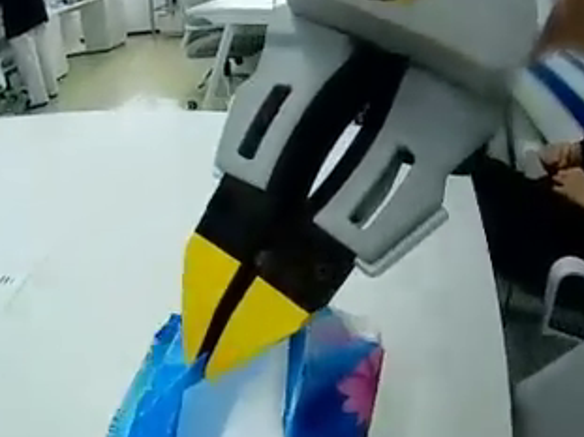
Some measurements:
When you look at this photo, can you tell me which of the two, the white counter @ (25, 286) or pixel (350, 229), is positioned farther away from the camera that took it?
the white counter @ (25, 286)

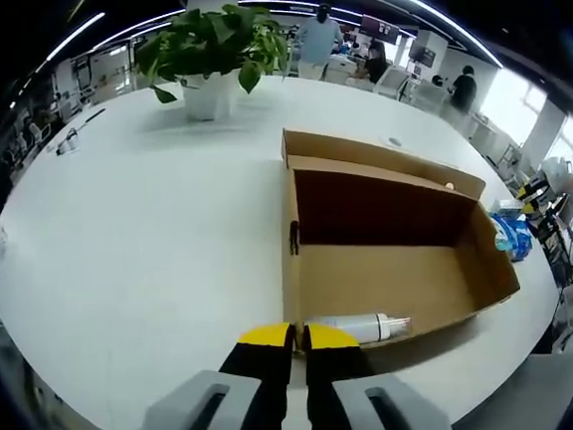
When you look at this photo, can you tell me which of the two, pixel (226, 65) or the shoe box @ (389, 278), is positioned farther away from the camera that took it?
pixel (226, 65)

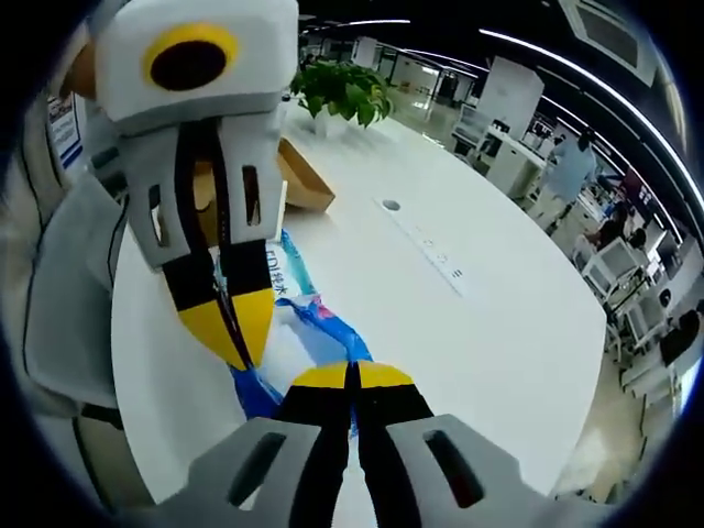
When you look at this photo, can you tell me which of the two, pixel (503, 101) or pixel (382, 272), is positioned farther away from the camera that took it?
pixel (503, 101)

